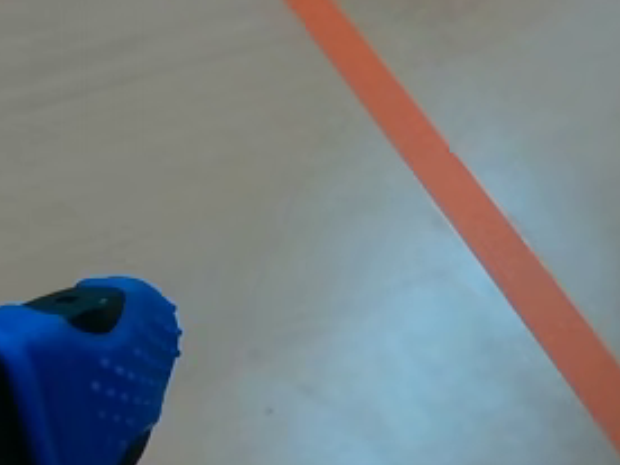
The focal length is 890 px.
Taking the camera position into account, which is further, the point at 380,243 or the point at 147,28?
the point at 147,28

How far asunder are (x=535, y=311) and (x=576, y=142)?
8.7 cm

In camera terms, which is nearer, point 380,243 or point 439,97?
point 380,243

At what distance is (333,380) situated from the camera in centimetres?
29.0

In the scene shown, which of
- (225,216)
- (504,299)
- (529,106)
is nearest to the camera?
(504,299)

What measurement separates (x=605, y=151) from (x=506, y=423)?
133 mm

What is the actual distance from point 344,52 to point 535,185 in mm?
106

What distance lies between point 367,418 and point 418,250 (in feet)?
0.230

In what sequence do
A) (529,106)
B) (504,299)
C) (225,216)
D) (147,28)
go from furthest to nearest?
(147,28)
(529,106)
(225,216)
(504,299)

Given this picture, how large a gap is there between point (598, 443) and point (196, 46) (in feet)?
0.780

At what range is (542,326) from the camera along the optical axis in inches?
11.72

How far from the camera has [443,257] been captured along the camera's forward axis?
1.046 feet

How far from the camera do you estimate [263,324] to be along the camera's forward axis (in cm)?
30.5

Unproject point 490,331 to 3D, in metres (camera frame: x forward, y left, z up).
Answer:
(0.298, -0.062, -0.034)

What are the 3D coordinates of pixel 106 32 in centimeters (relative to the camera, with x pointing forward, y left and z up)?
(40.1, 8.5, 8.5)

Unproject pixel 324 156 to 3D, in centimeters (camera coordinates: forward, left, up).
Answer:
(35.2, -0.7, 3.0)

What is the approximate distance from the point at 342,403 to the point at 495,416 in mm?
49

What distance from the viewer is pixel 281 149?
0.355 m

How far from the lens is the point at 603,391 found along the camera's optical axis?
0.281 metres

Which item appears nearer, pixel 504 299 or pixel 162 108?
pixel 504 299

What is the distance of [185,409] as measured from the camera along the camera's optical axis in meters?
0.286

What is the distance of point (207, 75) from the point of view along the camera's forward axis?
1.255 feet

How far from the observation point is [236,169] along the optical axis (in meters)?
0.349
